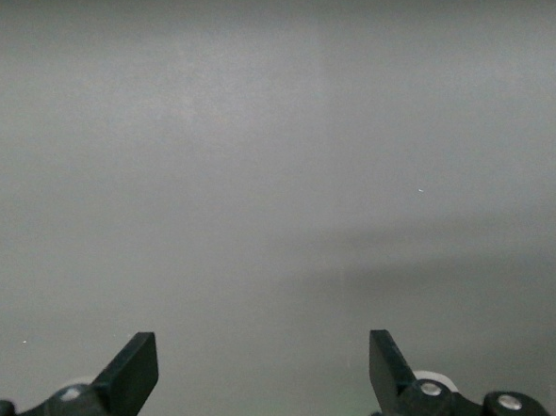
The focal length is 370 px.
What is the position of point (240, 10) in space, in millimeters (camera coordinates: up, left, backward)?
(288, 54, -538)

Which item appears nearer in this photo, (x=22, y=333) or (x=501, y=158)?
(x=501, y=158)

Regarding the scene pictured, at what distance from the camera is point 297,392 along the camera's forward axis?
64.1cm

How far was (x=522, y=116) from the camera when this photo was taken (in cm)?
54.8

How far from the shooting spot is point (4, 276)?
62.2 centimetres

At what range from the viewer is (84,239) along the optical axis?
0.606 meters

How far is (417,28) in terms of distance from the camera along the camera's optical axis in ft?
1.749

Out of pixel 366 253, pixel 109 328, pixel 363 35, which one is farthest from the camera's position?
pixel 109 328

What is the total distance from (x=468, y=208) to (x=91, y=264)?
0.625 meters

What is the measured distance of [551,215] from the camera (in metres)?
0.572

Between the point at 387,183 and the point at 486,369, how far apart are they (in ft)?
1.248

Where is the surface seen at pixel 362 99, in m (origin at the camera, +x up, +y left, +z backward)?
(0.165, -0.128, -0.553)

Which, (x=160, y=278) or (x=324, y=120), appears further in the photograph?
(x=160, y=278)

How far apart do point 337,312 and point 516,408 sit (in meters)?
0.539

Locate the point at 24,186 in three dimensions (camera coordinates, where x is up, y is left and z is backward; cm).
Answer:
(3.4, 40.7, -59.5)

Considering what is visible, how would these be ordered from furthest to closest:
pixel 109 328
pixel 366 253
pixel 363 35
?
pixel 109 328 → pixel 366 253 → pixel 363 35

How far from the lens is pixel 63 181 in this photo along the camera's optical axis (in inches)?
23.26

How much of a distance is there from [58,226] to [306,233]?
1.334 feet

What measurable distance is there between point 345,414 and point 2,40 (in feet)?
2.708

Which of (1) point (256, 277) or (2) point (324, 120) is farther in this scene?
(1) point (256, 277)

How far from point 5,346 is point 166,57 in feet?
1.877

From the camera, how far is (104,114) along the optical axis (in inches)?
22.47

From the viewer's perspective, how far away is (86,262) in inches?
24.14
